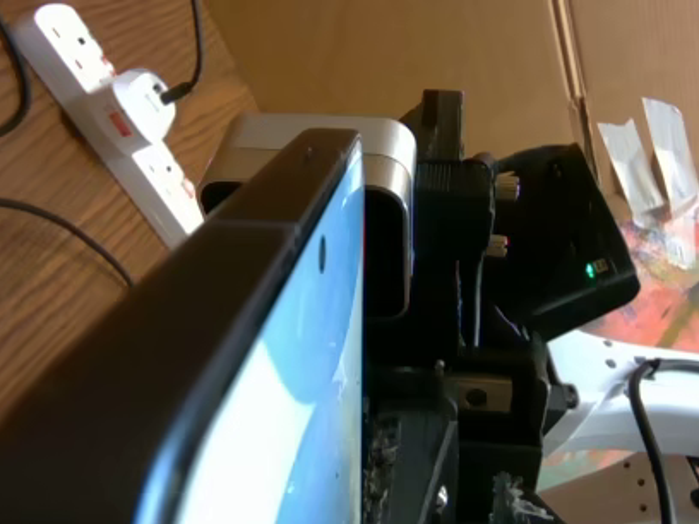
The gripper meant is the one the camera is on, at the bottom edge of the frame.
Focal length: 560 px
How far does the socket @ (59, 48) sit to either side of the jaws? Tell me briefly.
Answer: Roughly 23.9 centimeters left for the socket @ (59, 48).
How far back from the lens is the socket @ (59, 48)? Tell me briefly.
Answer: It's roughly 38.0 centimeters from the lens.
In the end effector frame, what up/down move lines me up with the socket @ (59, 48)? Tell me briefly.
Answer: 6.7 centimeters up in the tool frame.
